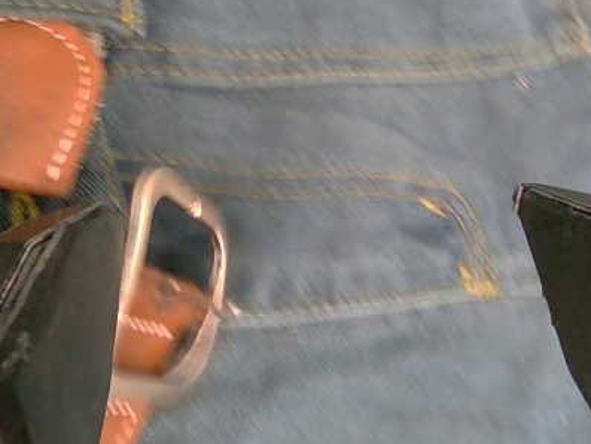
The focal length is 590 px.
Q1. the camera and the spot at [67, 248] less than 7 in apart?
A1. Yes.

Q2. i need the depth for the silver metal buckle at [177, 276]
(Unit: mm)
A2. 139 mm.

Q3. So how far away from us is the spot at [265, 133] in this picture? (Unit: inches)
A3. 6.2 in.

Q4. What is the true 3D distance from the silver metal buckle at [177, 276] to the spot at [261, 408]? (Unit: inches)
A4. 1.6 in.

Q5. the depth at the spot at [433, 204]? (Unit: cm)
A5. 18.8 cm.

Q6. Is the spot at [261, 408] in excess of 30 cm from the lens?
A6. No.

